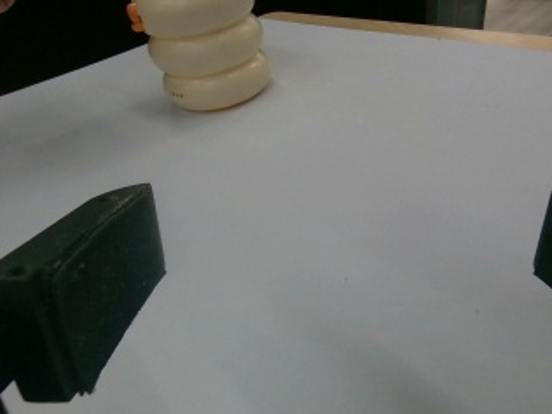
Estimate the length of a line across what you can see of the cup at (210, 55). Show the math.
Real span ≈ 9.5 cm
Edges: (151, 55), (262, 55)
Span in the image = 262 - 151 = 111 px
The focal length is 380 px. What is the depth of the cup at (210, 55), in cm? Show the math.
Depth = focal length × real span / span in the image = 380 × 9.5 / 111 = 32.5 cm
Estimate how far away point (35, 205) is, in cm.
27.2
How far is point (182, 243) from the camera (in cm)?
21.7
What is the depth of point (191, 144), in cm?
30.7
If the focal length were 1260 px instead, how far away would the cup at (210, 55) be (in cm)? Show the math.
Depth = focal length × real span / span in the image = 1260 × 9.5 / 111 = 107.8 cm
